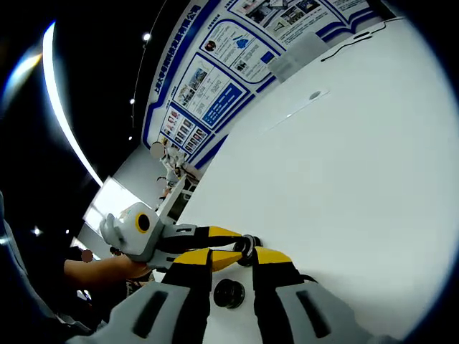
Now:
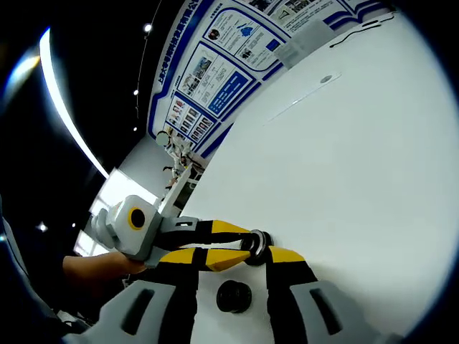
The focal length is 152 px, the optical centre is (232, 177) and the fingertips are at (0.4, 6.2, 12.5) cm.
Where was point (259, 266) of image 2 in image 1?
[249, 266]
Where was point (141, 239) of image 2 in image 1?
[146, 242]
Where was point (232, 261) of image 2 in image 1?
[226, 261]
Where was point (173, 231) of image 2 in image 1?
[174, 236]
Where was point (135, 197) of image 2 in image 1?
[141, 204]
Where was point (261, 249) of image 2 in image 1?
[251, 251]
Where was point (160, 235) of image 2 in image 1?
[162, 240]
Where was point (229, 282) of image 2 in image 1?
[225, 280]
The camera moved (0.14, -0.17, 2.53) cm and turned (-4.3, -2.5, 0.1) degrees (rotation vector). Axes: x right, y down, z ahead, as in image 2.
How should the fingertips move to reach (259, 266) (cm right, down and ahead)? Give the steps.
Match in image 1: (249, 266)
Lens distortion: noticeable, but triangulation still works here
Without the rotation = (249, 266) rotated by (4.3, 2.5, -0.1) degrees = (255, 252)
Shift in y = 252 - 266 = -14 px
Pixels from centre = 252 - 177 = 75 px
Depth = (focal length × move down - pixels from centre × move ahead) / shift = (152 × (-0.17) - 75 × 2.53) / (-14) = (-25.84 - 189.75) / (-14) = -215.59 / (-14) = 15.4 cm
Right of the camera ≈ 3.2 cm
Down from the camera ≈ 10.3 cm
From the fingertips = (right, down, depth) - fingertips = (3.2, 10.3, 15.4) - (0.4, 6.2, 12.5) = (2.8, 4.1, 2.9) cm
If I closed now, would that point be between the fingertips? no
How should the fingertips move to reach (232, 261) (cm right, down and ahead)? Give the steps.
Match in image 1: (226, 261)
Lens distortion: noticeable, but triangulation still works here
Without the rotation = (226, 261) rotated by (4.3, 2.5, -0.1) degrees = (233, 247)
Shift in y = 247 - 261 = -14 px
Pixels from centre = 247 - 177 = 70 px
Depth = (focal length × move down - pixels from centre × move ahead) / shift = (152 × (-0.17) - 70 × 2.53) / (-14) = (-25.84 - 177.1) / (-14) = -202.94 / (-14) = 14.5 cm
Right of the camera ≈ -0.1 cm
Down from the camera ≈ 8.9 cm
From the fingertips = (right, down, depth) - fingertips = (-0.1, 8.9, 14.5) - (0.4, 6.2, 12.5) = (-0.5, 2.7, 2.0) cm
If I closed now, would that point be between the fingertips? no
